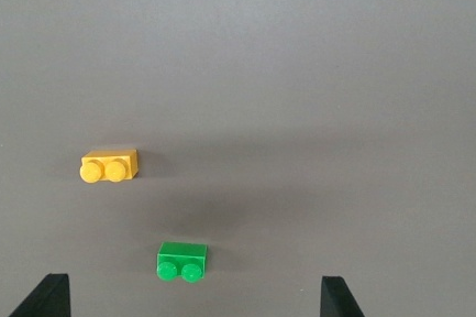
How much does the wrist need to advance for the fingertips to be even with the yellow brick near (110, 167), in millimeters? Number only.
359
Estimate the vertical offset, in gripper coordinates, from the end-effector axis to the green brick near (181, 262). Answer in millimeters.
154 down
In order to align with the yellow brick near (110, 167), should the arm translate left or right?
left
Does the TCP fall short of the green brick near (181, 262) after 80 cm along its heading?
no
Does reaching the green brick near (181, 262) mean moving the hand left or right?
left
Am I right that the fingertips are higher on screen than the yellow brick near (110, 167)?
no
